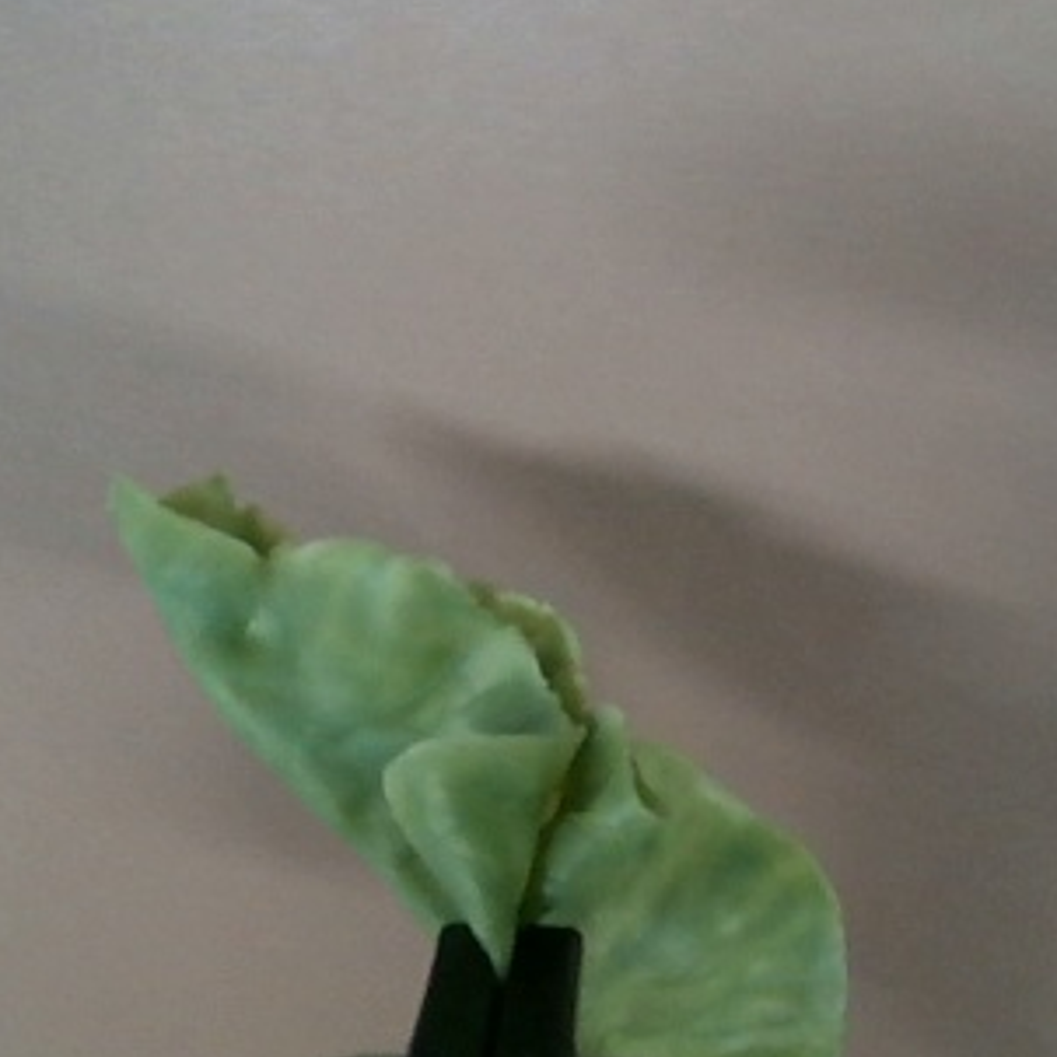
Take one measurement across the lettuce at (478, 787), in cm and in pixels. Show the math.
Actual size ≈ 3.4 cm
Edges: (388, 883), (583, 677)
Size in the image = √((583 - 388)² + (883 - 677)²) = 284 px
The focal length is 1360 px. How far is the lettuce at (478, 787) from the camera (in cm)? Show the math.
Distance = focal length × actual size / size in the image = 1360 × 3.4 / 284 = 16.3 cm
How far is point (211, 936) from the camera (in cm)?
30.8
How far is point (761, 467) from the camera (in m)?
0.254
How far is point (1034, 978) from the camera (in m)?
0.283
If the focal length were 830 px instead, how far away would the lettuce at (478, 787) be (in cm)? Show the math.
Distance = focal length × actual size / size in the image = 830 × 3.4 / 284 = 9.9 cm
